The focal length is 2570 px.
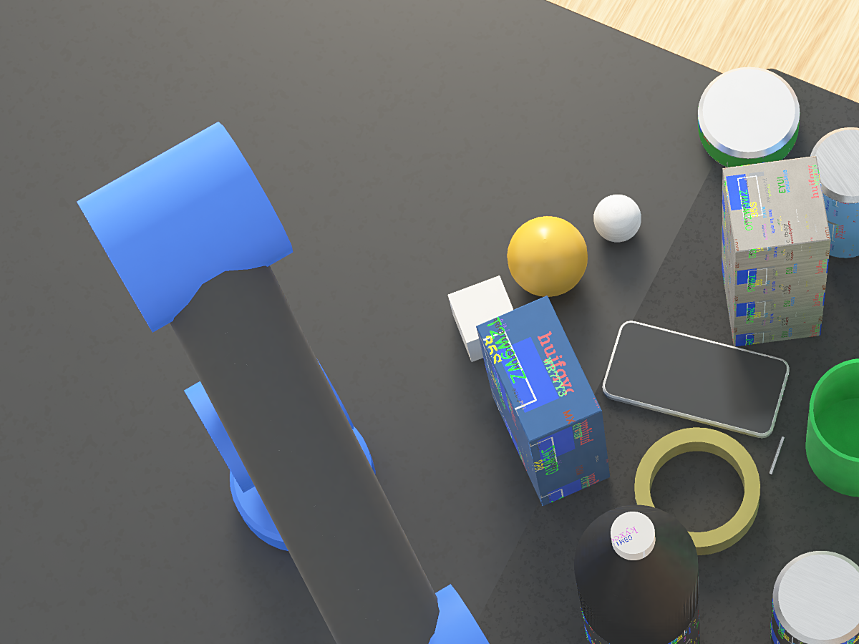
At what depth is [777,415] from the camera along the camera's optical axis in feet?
6.871

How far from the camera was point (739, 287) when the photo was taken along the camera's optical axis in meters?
2.001

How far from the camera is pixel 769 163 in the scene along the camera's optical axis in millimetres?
1958

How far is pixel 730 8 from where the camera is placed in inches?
116.38

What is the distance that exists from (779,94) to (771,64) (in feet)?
2.541

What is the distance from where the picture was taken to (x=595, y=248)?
7.117 feet

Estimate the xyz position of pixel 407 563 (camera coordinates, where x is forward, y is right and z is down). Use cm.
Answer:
(157.8, -1.3, 14.8)

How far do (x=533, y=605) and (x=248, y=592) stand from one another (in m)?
0.232

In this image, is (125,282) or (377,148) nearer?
(125,282)

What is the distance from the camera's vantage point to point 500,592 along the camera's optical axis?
2069 mm

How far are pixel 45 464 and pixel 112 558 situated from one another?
10.3 centimetres

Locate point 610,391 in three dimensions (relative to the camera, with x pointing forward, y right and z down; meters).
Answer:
(2.112, 0.149, 0.057)

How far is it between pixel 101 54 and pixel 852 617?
0.844 meters

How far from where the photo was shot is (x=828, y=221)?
207.8 centimetres

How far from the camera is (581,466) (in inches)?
80.27

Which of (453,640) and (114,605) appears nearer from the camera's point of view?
(453,640)
